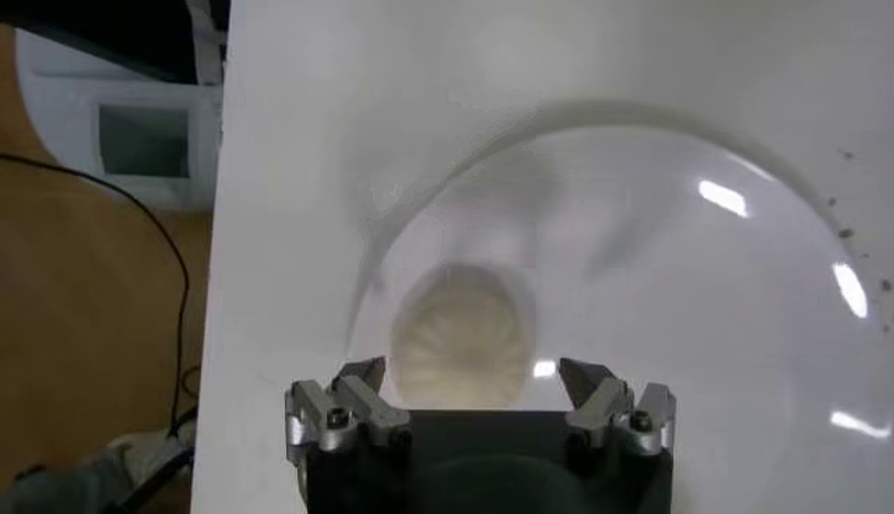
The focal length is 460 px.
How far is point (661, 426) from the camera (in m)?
0.15
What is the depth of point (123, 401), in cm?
105.9
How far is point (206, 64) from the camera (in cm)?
79.8
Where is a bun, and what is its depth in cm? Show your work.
Position in the image: (454, 340)
Opposite edges: (390, 335), (532, 335)
Apparent span = 532 - 390 = 142 px
Actual span ~ 9.1 cm
Distance = focal length * actual span / apparent span = 460 * 9.1 / 142 = 29.5 cm
